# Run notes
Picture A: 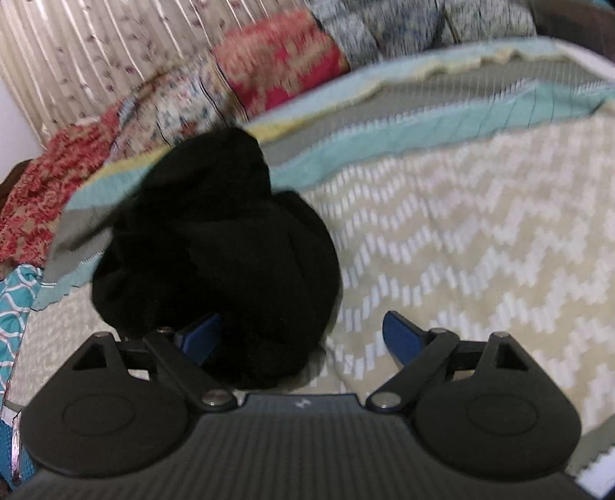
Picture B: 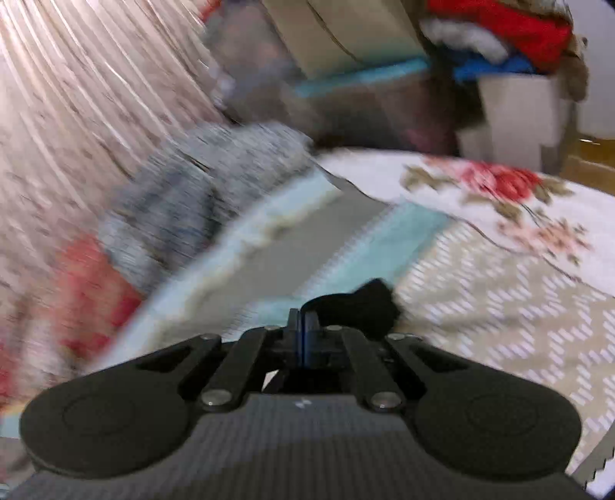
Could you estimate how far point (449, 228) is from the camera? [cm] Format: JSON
{"estimate_cm": 28.1}
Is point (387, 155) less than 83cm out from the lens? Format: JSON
{"estimate": true}
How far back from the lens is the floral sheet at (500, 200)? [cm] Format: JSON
{"estimate_cm": 27.3}
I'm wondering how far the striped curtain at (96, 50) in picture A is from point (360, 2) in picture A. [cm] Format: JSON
{"estimate_cm": 110.5}
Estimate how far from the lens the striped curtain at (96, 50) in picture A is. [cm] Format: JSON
{"estimate_cm": 75.9}
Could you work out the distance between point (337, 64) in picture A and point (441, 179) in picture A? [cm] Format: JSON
{"estimate_cm": 41.7}
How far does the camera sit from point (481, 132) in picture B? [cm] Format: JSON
{"estimate_cm": 33.5}
